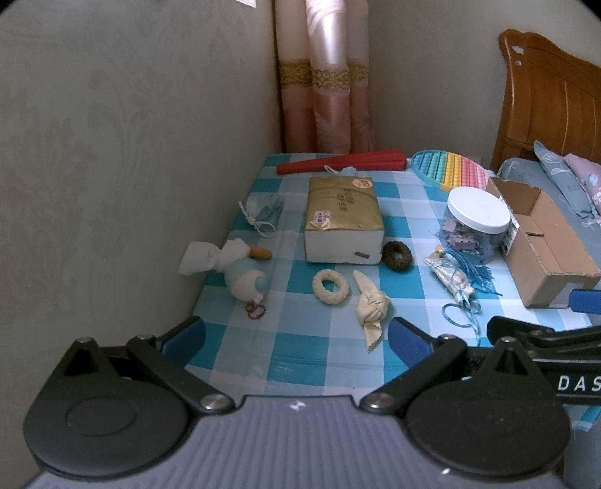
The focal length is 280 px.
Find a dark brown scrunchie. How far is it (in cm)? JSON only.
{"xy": [395, 263], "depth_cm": 32.6}
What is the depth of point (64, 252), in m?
0.130
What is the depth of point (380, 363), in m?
0.245
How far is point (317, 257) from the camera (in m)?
0.340
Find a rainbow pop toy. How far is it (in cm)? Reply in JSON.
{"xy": [445, 170], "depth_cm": 51.6}
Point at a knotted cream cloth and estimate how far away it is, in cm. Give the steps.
Position in the image: (372, 306)
Edge pixels: (355, 310), (387, 308)
Span in the image = √((387 − 355)² + (310 − 308)²) = 32 px
Real span ≈ 3.2 cm
Distance = focal length × real span / span in the image = 280 × 3.2 / 32 = 28.0 cm
